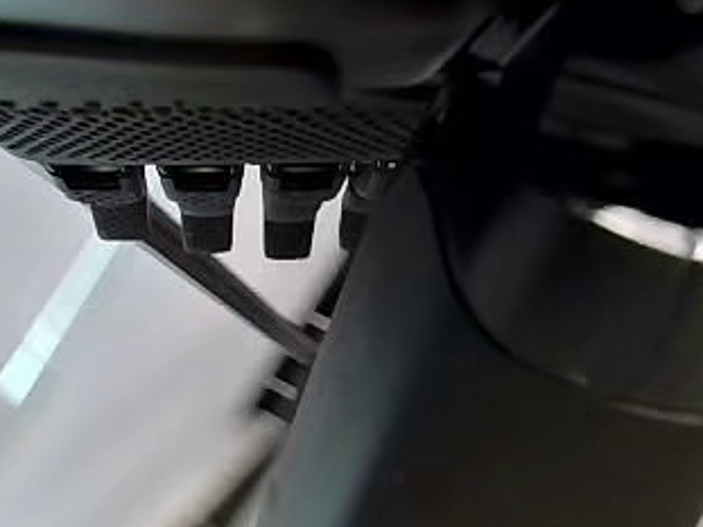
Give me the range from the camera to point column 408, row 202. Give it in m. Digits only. 0.061
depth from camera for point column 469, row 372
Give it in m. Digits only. 0.057
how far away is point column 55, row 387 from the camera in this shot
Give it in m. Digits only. 0.826
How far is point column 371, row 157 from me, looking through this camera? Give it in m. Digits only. 0.083
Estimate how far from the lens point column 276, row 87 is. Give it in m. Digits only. 0.063
